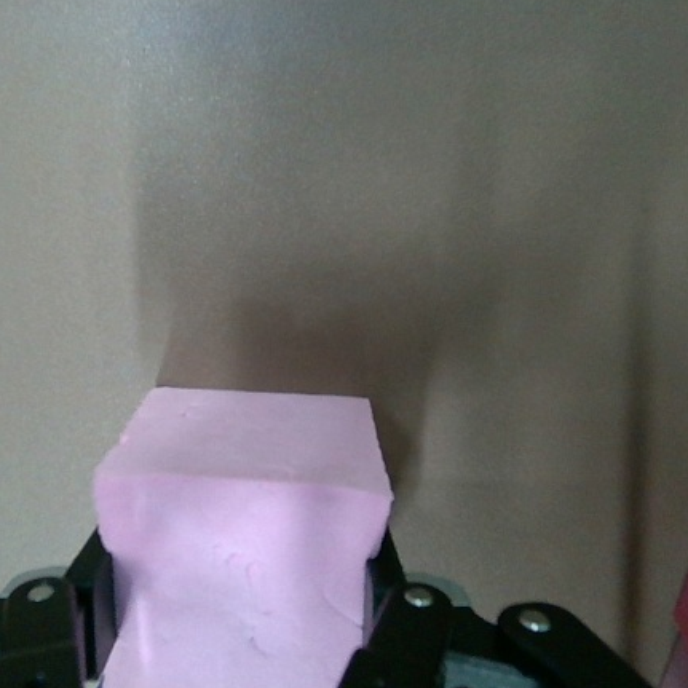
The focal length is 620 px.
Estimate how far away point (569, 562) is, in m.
0.18
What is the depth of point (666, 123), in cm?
15.7
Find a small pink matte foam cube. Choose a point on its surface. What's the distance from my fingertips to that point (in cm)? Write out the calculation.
Where the fingertips would meet: pixel (245, 558), depth ≈ 16.4 cm
Small pink matte foam cube: pixel (241, 502), depth ≈ 12.6 cm
Ahead = object depth − fingertip depth = 12.6 − 16.4 = -3.8 cm
Right of the fingertips ≈ 0.2 cm
Down from the fingertips ≈ -2.6 cm
Straight-line distance = √(ahead² + right² + down²) = √((-3.8)² + 0.2² + (-2.6)²) = 4.6 cm
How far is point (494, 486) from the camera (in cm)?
18.2
